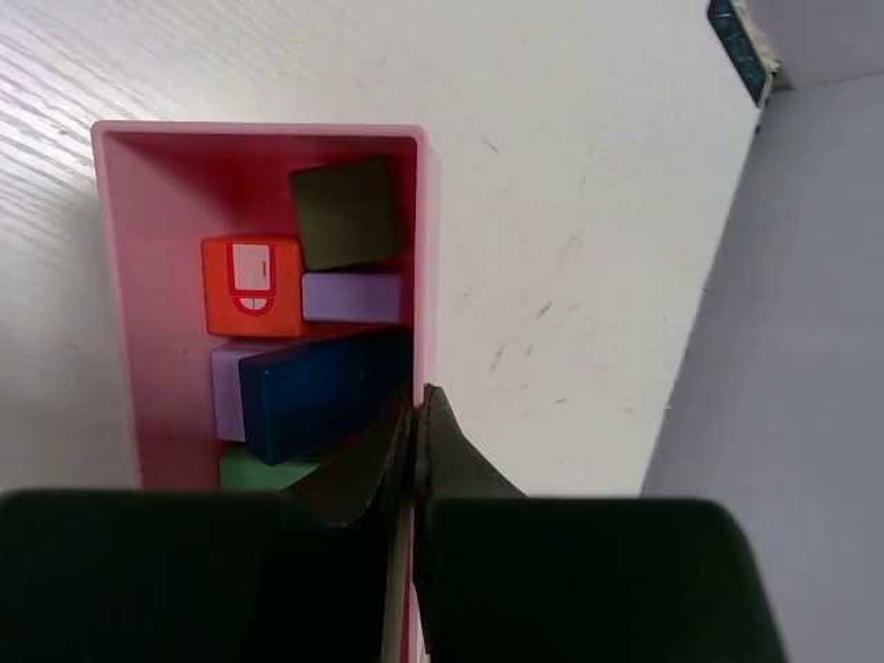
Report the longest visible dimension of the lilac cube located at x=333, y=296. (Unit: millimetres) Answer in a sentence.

The estimated length of the lilac cube located at x=333, y=296 is 29 mm.

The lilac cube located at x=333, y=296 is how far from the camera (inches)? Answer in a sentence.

The estimated depth of the lilac cube located at x=333, y=296 from the camera is 6.3 in.

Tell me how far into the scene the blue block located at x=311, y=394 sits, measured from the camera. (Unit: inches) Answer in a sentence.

The camera sees the blue block located at x=311, y=394 at a depth of 6.1 in.

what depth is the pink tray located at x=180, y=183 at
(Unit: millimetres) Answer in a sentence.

Seen from the camera, the pink tray located at x=180, y=183 lies at a depth of 144 mm.

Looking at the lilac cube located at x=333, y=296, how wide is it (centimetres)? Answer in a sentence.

Side to side, the width of the lilac cube located at x=333, y=296 is about 1.4 cm.

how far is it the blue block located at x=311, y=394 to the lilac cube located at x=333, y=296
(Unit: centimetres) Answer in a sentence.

Going straight from the blue block located at x=311, y=394 to the lilac cube located at x=333, y=296 covers 3.0 cm.

